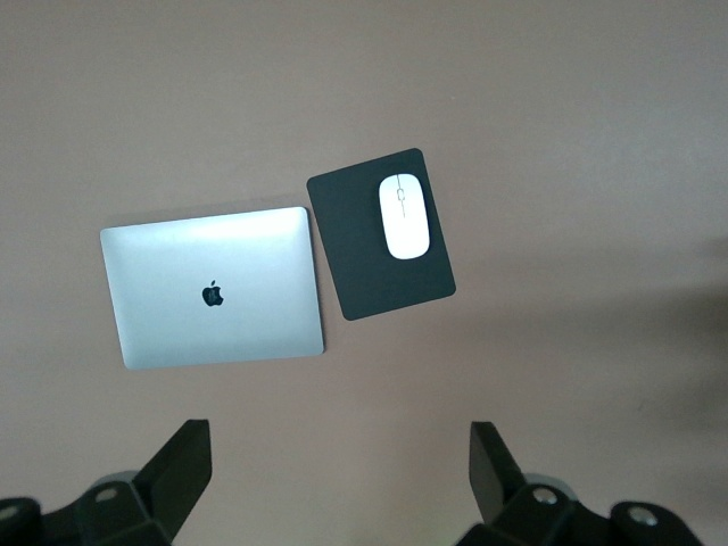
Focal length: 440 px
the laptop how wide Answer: I'd say 212 mm.
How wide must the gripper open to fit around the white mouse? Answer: Looks like 59 mm.
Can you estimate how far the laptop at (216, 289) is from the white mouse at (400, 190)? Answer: 296 mm
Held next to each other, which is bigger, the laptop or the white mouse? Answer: In real life, the laptop.
